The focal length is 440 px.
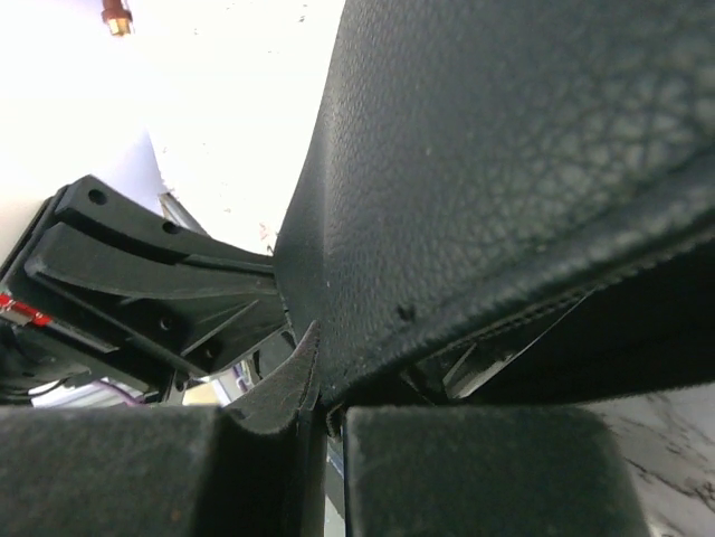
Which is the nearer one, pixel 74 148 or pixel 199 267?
pixel 199 267

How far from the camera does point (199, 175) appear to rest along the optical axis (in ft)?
1.353

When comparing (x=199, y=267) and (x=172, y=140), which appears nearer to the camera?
(x=199, y=267)

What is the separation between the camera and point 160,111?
47.6 cm

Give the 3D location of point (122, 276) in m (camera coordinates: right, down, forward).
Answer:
(-0.098, 0.002, 0.180)

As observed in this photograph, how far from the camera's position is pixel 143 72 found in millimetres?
494

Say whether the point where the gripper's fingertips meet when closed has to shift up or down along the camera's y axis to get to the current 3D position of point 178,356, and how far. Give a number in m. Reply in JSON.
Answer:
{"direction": "down", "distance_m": 0.021}

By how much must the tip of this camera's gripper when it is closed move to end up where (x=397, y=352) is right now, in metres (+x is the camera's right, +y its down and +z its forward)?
(0.012, -0.007, -0.079)

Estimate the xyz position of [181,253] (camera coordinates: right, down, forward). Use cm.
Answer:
(-8.1, -0.8, 19.7)

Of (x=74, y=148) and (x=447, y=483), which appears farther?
(x=74, y=148)

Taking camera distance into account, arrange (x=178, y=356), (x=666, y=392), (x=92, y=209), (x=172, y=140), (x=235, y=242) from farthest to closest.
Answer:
1. (x=172, y=140)
2. (x=235, y=242)
3. (x=178, y=356)
4. (x=92, y=209)
5. (x=666, y=392)

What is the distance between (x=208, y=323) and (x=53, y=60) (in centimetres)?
54.3

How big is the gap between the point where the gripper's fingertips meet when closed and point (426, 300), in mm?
86

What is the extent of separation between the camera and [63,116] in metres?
0.573

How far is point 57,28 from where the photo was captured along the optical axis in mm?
536

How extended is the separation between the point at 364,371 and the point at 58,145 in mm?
674

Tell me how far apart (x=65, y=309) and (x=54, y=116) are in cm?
53.0

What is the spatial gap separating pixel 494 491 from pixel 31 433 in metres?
0.034

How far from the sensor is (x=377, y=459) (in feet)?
0.102

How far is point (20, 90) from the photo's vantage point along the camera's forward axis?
0.540 meters

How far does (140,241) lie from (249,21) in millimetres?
120

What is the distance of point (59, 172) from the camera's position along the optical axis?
0.595 metres

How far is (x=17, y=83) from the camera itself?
21.09 inches

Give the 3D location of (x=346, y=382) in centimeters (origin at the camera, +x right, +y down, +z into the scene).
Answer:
(-0.3, 2.1, 8.2)

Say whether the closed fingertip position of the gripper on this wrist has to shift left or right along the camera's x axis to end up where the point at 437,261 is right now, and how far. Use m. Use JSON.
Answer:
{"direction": "right", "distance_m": 0.017}

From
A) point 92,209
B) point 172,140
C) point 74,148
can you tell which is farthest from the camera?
point 74,148

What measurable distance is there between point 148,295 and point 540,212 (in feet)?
0.570
